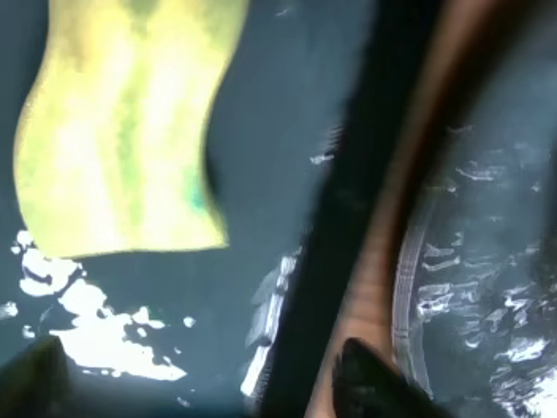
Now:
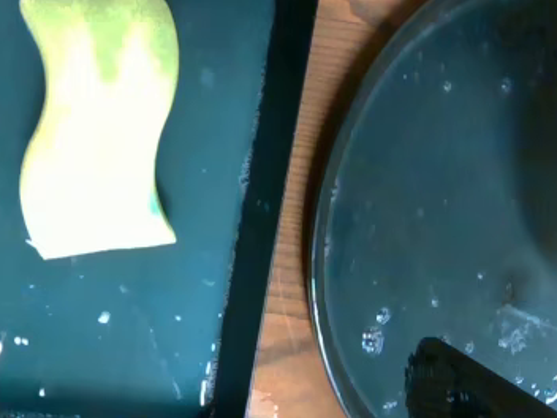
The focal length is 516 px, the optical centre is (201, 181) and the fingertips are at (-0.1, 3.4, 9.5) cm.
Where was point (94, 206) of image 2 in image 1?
[114, 201]
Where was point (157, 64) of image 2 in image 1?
out of view
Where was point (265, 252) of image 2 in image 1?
[346, 258]
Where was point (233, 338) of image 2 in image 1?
[293, 348]
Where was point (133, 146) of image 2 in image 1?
[172, 115]
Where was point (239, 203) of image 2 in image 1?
[318, 185]
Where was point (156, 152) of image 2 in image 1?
[205, 120]
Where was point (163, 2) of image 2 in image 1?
out of view
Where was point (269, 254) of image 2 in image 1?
[352, 261]
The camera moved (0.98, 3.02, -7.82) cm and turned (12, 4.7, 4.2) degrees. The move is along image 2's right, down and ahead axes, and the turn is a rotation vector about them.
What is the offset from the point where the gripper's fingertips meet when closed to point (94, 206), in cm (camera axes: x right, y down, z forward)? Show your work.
Match in image 1: (114, 201)
Lens distortion: small
Corrected for the turn = (114, 201) rotated by (-12, -4.7, -4.2) degrees = (72, 321)
Disparity in y = 321 - 206 = 115 px
Pixels from centre = 321 - 181 = 140 px
Depth = (focal length * move down - pixels from centre * move ahead) / disparity = (516 * 3.02 - 140 * (-7.82)) / 115 = (1558.32 - (-1094.8)) / 115 = 2653.12 / 115 = 23.1 cm
Right of the camera = (x - centre x) * depth / focal length = (94 - 201) * 23.1 / 516 = -4.8 cm
Down from the camera = (y - centre y) * depth / focal length = (206 - 181) * 23.1 / 516 = 1.1 cm
From the fingertips = (right, down, depth) - fingertips = (-4.8, 1.1, 23.1) - (-0.1, 3.4, 9.5) = (-4.7, -2.3, 13.6) cm
Between the fingers? no
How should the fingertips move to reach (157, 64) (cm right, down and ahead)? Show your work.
Match in image 1: out of view, so can't triangulate
Depth ~ 23.6 cm
Right of the camera = (x - centre x) * depth / focal length = (157 - 201) * 23.6 / 516 = -2.0 cm
Down from the camera = (y - centre y) * depth / focal length = (64 - 181) * 23.6 / 516 = -5.4 cm
From the fingertips = (right, down, depth) - fingertips = (-2.0, -5.4, 23.6) - (-0.1, 3.4, 9.5) = (-1.9, -8.8, 14.1) cm
Between the fingers? no
